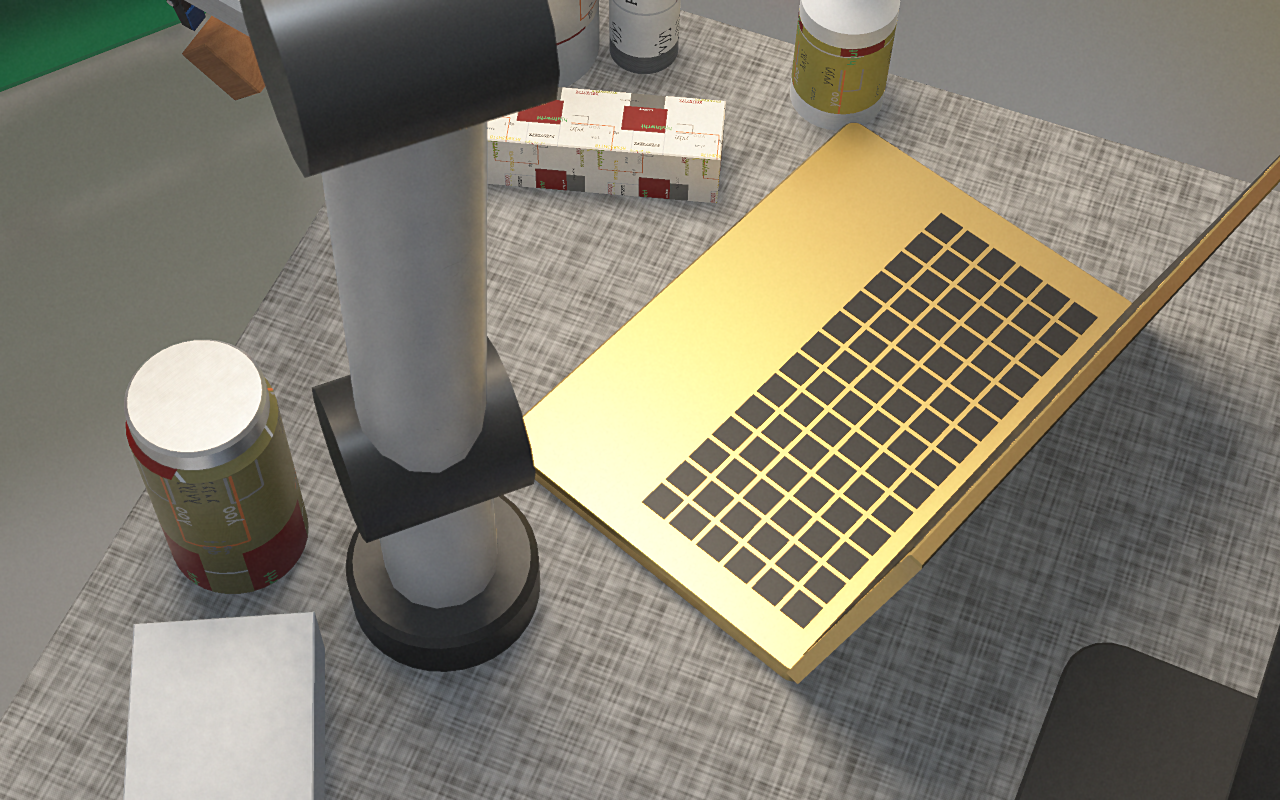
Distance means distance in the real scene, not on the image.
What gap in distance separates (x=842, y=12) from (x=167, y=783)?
22.17 inches

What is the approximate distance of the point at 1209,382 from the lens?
3.620ft

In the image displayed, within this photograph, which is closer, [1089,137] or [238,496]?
[238,496]

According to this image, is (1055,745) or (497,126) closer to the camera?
(1055,745)

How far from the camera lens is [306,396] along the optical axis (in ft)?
3.577

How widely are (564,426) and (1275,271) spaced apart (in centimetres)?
42.9

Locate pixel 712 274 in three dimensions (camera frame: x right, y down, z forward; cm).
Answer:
(4.2, -7.2, 112.5)

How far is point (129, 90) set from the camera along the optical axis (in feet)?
7.330

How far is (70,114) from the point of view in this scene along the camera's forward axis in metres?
2.214

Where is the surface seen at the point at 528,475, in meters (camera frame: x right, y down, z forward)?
(-0.050, 0.034, 0.889)

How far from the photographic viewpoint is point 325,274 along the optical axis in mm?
1136

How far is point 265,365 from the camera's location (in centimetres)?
110.1

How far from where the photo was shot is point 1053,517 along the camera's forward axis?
1055 mm

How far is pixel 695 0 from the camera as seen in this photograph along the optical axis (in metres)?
2.322

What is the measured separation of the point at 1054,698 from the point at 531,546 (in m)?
0.275

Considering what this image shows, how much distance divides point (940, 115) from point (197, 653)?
0.559 m

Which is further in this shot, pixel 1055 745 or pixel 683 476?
pixel 683 476
